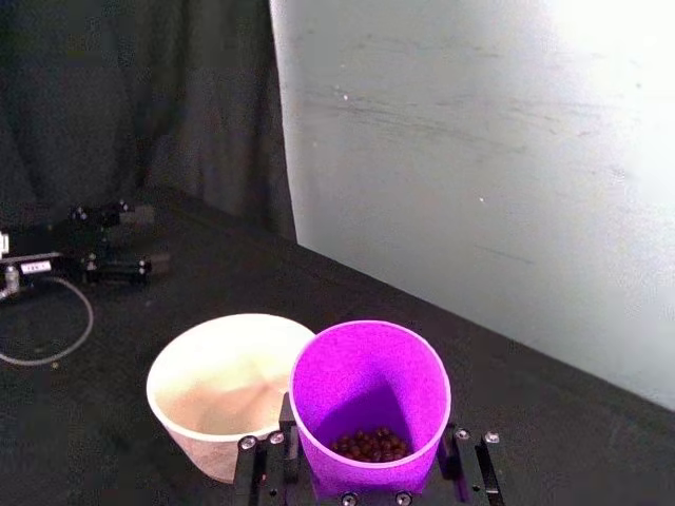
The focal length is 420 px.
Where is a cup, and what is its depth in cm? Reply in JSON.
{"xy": [216, 385], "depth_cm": 36.5}
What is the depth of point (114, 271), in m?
0.389
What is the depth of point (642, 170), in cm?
57.3
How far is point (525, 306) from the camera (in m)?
0.756
